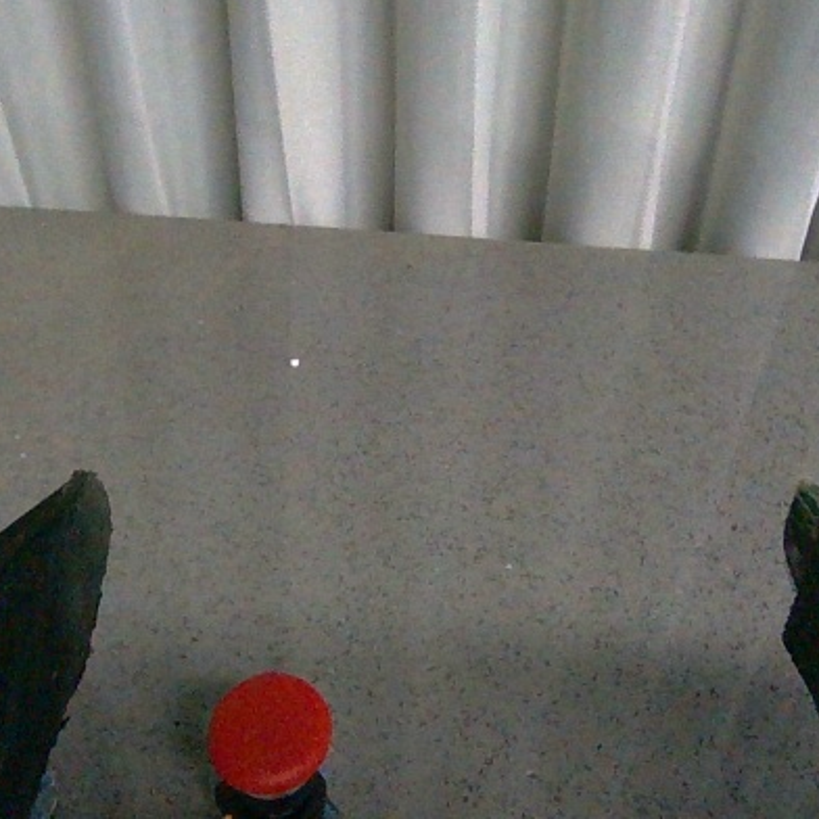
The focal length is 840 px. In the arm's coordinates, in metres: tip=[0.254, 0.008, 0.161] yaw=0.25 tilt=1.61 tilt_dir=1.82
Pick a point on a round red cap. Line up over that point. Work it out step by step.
Round red cap: at (272, 732)
Going straight down, the gripper lands: below the picture
Error right in the picture ≈ -0.034 m
Error up in the picture ≈ 0.086 m
Picture right, in the arm's axes = (cos(yaw), sin(yaw)) = (cos(0.25), sin(0.25)) = (0.969, 0.247)
Picture up, in the arm's axes = (-sin(yaw), cos(yaw)) = (-0.247, 0.969)
Move = error right * picture right + error up * picture up = -0.034 * (0.969, 0.247) + 0.086 * (-0.247, 0.969) = (-0.054, 0.075) m
Target = tip + move = (0.254, 0.008) + (-0.054, 0.075) = (0.200, 0.083) m
Distance to move = sqrt((-0.054)^2 + 0.075^2) = 0.092 m
Lined up before the move (within 0.02 m)? 0.092 >= 0.02, so no
